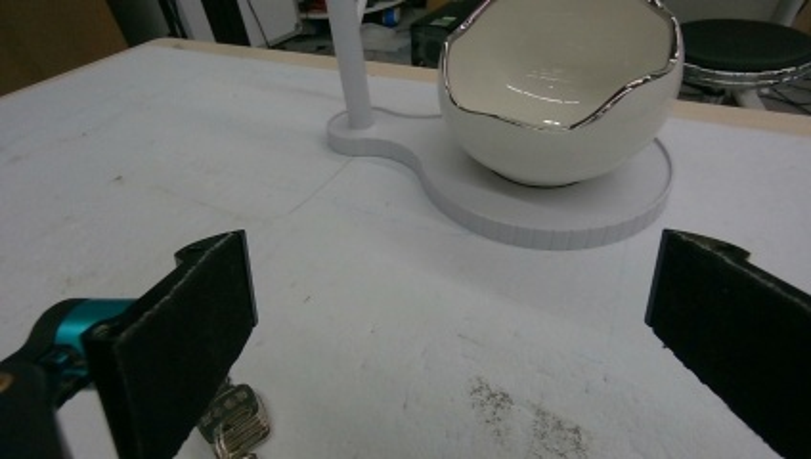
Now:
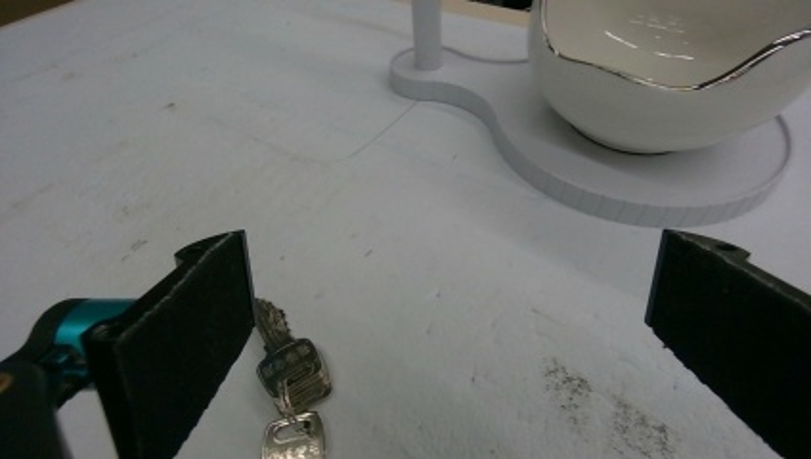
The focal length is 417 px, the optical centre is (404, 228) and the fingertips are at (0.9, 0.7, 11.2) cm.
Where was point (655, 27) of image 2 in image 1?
[547, 79]
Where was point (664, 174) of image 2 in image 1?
[569, 203]
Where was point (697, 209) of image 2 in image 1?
[597, 230]
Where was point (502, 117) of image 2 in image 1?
[426, 165]
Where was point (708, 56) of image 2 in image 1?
[590, 100]
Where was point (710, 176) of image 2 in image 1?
[608, 200]
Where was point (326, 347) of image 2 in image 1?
[264, 390]
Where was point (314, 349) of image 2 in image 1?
[253, 393]
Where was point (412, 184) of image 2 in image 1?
[348, 232]
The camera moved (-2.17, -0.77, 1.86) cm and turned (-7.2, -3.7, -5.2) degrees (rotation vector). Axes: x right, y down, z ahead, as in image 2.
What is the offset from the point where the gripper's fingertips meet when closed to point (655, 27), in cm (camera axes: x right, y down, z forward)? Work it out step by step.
In image 1: (547, 79)
Lens distortion: small
Without the rotation = (547, 79) rotated by (7.2, 3.7, 5.2) degrees = (603, 28)
Parallax in x = 603 − 655 = -52 px
Pixels from centre = 603 − 404 = 199 px
Depth = (focal length × move right − pixels from centre × move ahead) ÷ parallax = (417 × (-2.17) − 199 × 1.86) ÷ (-52) = (-904.89 − 370.14) ÷ (-52) = -1275.03 ÷ (-52) = 24.5 cm
Right of the camera ≈ 14.8 cm
Down from the camera ≈ -12.0 cm
From the fingertips = (right, down, depth) − fingertips = (14.8, -12.0, 24.5) − (0.9, 0.7, 11.2) = (13.9, -12.7, 13.3) cm
Between the fingers? no
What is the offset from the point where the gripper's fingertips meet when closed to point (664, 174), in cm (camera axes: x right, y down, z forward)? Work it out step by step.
In image 1: (569, 203)
Lens distortion: small
Without the rotation = (569, 203) rotated by (7.2, 3.7, 5.2) degrees = (608, 165)
Parallax in x = 608 − 664 = -56 px
Pixels from centre = 608 − 404 = 204 px
Depth = (focal length × move right − pixels from centre × move ahead) ÷ parallax = (417 × (-2.17) − 204 × 1.86) ÷ (-56) = (-904.89 − 379.44) ÷ (-56) = -1284.33 ÷ (-56) = 22.9 cm
Right of the camera = (x − centre x) × depth ÷ focal length = (664 − 404) × 22.9 ÷ 417 = 14.3 cm
Down from the camera = (y − centre y) × depth ÷ focal length = (174 − 228) × 22.9 ÷ 417 = -3.0 cm
From the fingertips = (right, down, depth) − fingertips = (14.3, -3.0, 22.9) − (0.9, 0.7, 11.2) = (13.4, -3.7, 11.7) cm
Between the fingers? no
